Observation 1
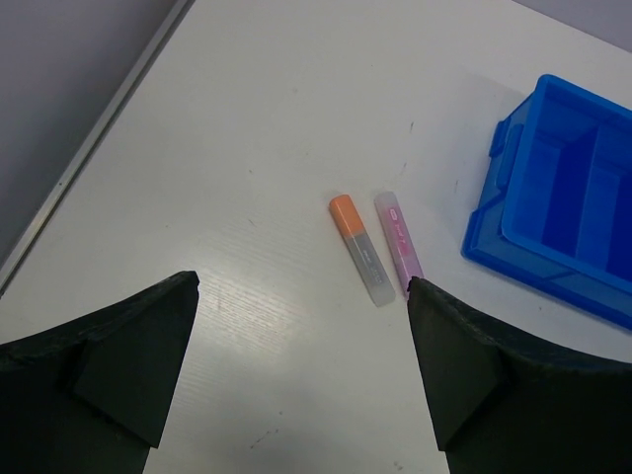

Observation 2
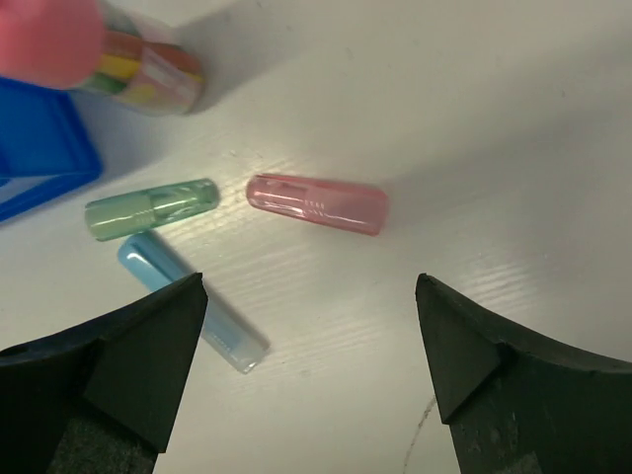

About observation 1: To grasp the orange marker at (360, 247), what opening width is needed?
About 1.0 inches.
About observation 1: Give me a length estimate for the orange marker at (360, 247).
It measures roughly 4.6 inches.
